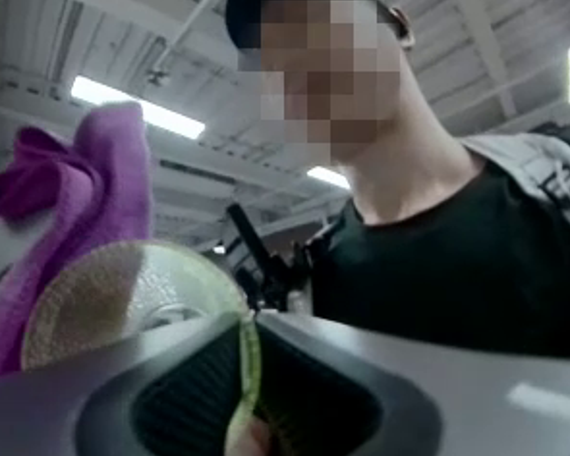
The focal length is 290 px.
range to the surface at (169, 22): 1.45 metres
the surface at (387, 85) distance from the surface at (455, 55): 3.12 metres
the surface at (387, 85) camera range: 0.25 metres
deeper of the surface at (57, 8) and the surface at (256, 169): the surface at (256, 169)
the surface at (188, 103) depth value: 2.76 metres
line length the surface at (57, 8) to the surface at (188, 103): 1.58 metres
